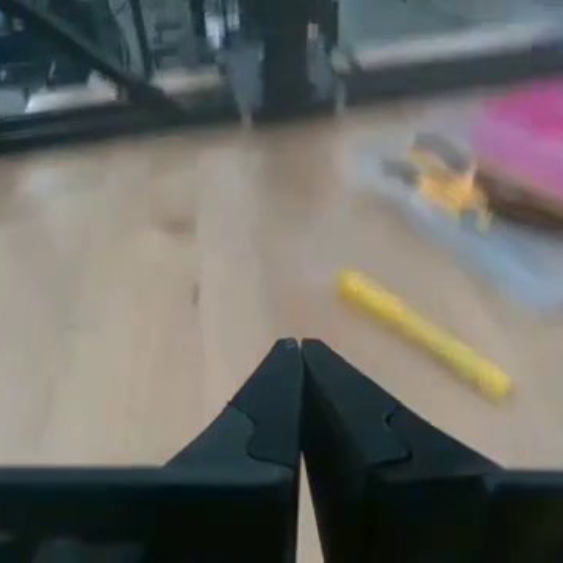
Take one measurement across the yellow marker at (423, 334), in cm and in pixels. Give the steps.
Physical size ≈ 13.0 cm
Endpoints: (337, 275), (507, 392)
Apparent size = sqrt((507 - 337)^2 + (392 - 275)^2) = 206 px
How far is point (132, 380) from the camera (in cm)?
31.4
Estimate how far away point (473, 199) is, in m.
0.395
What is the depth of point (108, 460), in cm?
27.4
